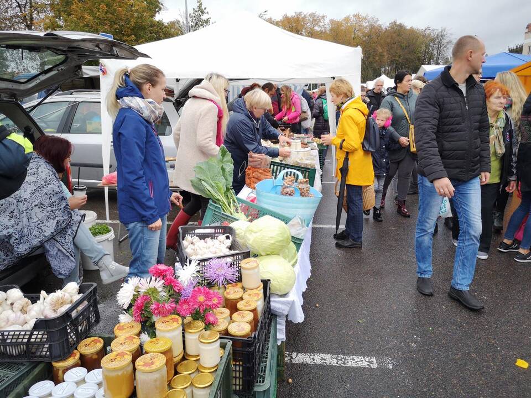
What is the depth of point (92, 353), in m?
1.587
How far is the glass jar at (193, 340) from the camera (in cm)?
153.1
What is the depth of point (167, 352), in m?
1.394
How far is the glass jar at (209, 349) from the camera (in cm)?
145.6
